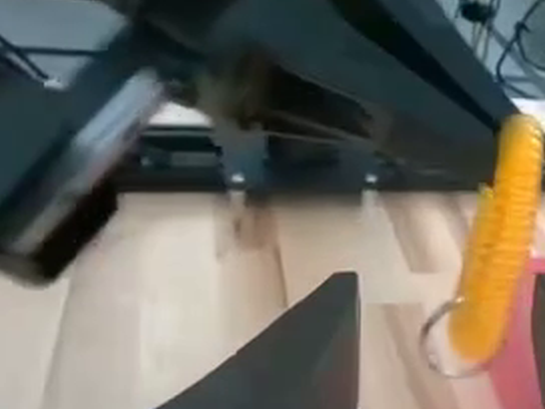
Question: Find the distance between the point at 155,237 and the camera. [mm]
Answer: 487 millimetres

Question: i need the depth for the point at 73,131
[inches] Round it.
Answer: 6 inches

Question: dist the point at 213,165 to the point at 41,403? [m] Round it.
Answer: 0.22 metres

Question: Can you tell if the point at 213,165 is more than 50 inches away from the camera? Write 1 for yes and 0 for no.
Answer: 0

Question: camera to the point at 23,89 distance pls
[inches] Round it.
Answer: 5 inches

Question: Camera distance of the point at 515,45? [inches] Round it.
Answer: 98 inches

